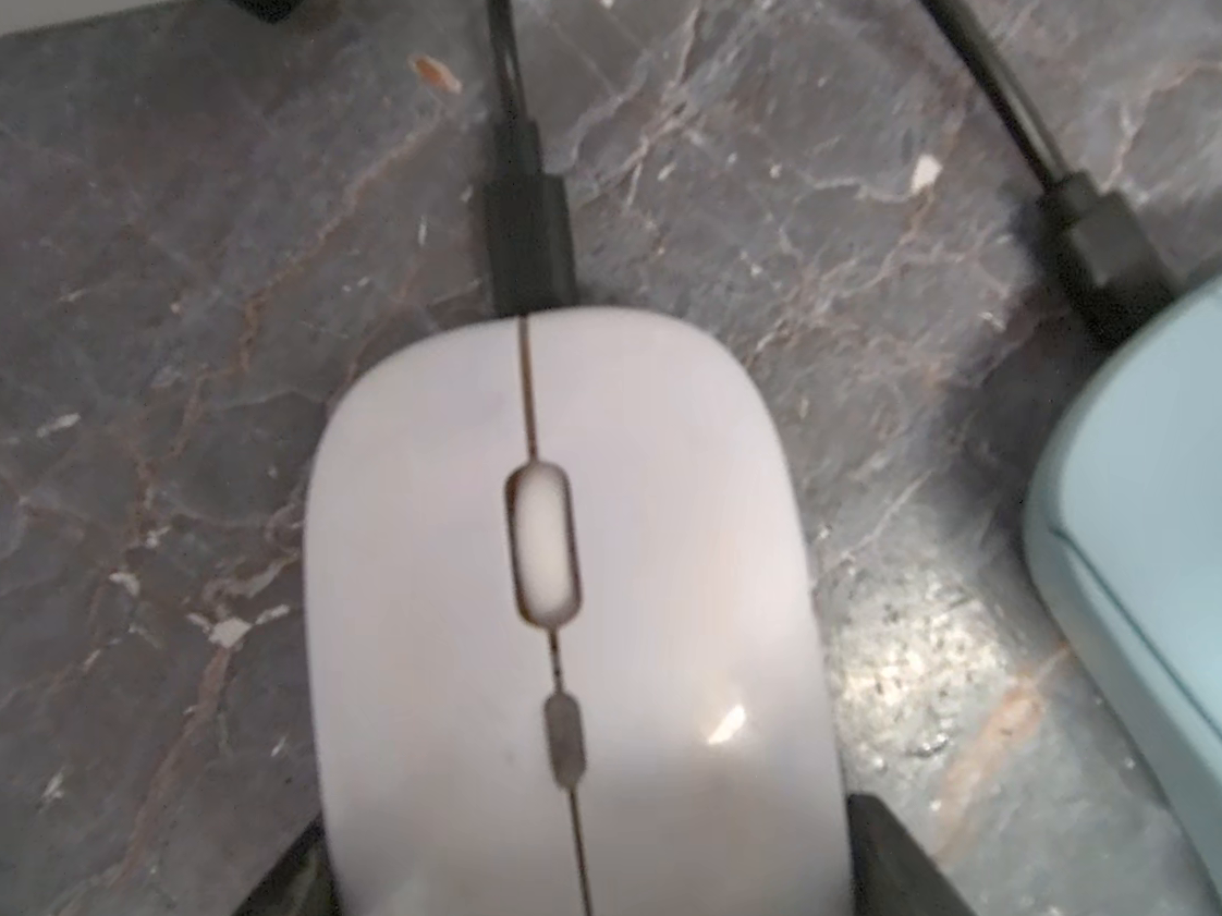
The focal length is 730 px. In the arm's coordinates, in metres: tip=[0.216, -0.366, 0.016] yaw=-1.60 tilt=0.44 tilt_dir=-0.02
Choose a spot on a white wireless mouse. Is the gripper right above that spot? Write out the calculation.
White wireless mouse: at (489, 704)
Where the gripper would land: (598, 825)
Error right in the picture ≈ -0.011 m
Error up in the picture ≈ 0.026 m
Picture right, in the arm's axes = (cos(yaw), sin(yaw)) = (cos(-1.60), sin(-1.60)) = (-0.029, -1.000)
Picture up, in the arm's axes = (-sin(yaw), cos(yaw)) = (1.000, -0.029)
Move = error right · picture right + error up · picture up = -0.011 · (-0.029, -1.000) + 0.026 · (1.000, -0.029) = (0.026, 0.010) m
Goal = tip + move = (0.216, -0.366) + (0.026, 0.010) = (0.242, -0.356) m
Distance to move = √(0.026² + 0.010²) = 0.028 m
Lined up (within 0.02 m)? 0.028 ≥ 0.02, so no
